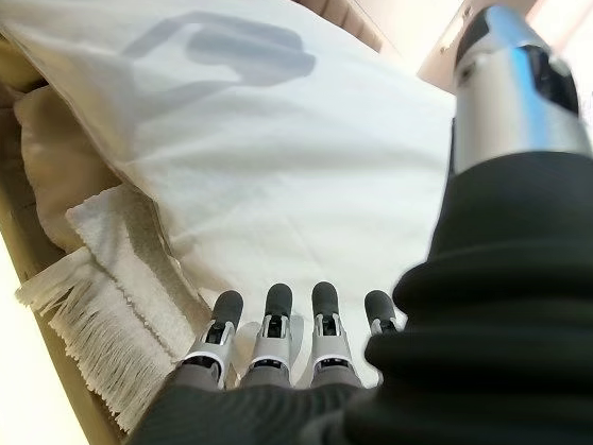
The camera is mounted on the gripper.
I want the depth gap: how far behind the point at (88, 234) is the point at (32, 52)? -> approx. 54 mm
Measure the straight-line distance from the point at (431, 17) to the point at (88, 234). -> approx. 3063 mm
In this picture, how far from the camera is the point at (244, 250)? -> approx. 224 mm
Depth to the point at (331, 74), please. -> approx. 300 mm
